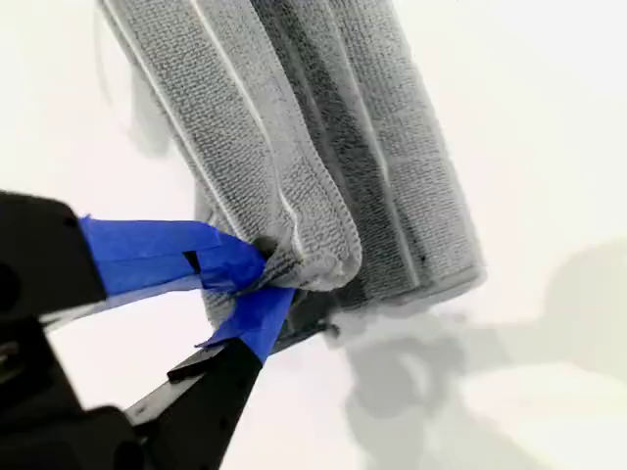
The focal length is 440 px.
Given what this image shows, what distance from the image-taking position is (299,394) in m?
0.231

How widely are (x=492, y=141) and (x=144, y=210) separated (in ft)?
0.642

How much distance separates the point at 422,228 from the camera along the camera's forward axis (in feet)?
0.543

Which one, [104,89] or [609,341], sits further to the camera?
[104,89]

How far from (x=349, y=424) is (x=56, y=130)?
0.828 ft

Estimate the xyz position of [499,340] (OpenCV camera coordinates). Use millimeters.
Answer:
(73, 43, 179)

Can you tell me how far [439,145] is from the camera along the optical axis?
0.547 ft

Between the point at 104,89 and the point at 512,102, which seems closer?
the point at 512,102

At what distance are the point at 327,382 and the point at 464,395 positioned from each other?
0.065 metres

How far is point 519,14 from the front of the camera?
15.1 centimetres

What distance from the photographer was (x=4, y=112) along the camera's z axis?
0.308 metres

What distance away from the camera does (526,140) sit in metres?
0.158

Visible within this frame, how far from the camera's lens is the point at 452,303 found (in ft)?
0.605

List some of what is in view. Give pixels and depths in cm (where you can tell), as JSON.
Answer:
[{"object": "towel", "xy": [322, 158]}, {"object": "table", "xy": [549, 117], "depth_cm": 15.4}]

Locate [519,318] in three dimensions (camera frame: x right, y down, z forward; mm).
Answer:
(79, 33, 173)

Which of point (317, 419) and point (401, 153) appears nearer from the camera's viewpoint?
point (401, 153)

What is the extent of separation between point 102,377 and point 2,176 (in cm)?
16.8

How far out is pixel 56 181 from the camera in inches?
11.74
